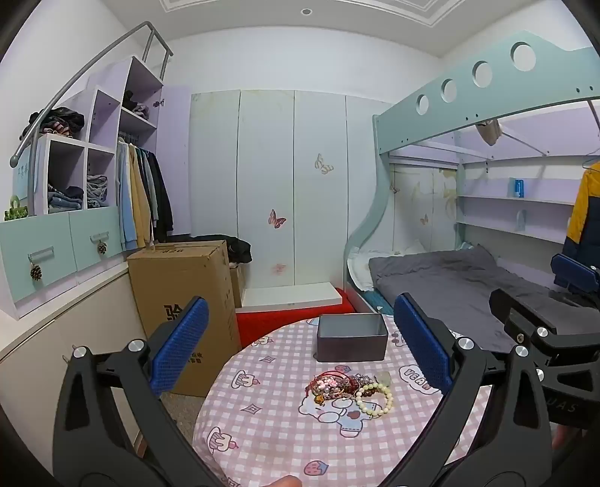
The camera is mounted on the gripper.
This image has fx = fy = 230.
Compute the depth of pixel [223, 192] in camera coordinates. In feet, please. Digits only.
5.0
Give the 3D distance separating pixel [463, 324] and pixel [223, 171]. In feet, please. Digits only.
5.4
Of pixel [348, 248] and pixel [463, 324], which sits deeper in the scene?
pixel [348, 248]
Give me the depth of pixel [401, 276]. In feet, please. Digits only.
4.4
